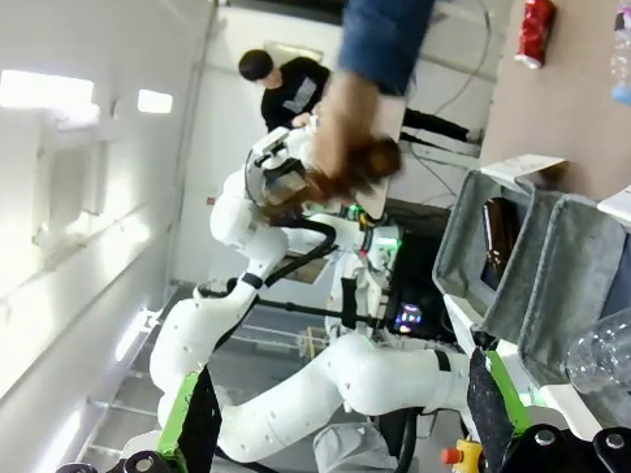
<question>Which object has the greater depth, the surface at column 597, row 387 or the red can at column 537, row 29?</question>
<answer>red can at column 537, row 29</answer>
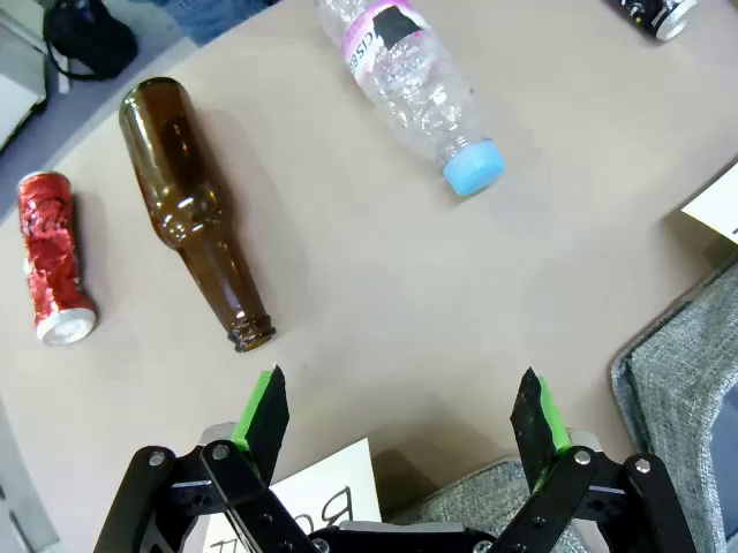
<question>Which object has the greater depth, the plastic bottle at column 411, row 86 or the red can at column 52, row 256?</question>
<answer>red can</answer>
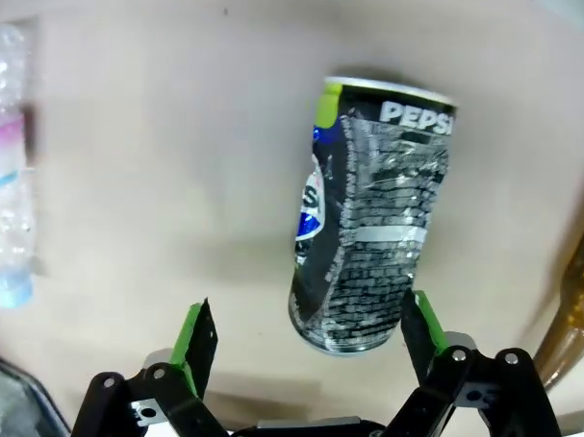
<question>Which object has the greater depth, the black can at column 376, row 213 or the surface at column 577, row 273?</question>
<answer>surface at column 577, row 273</answer>
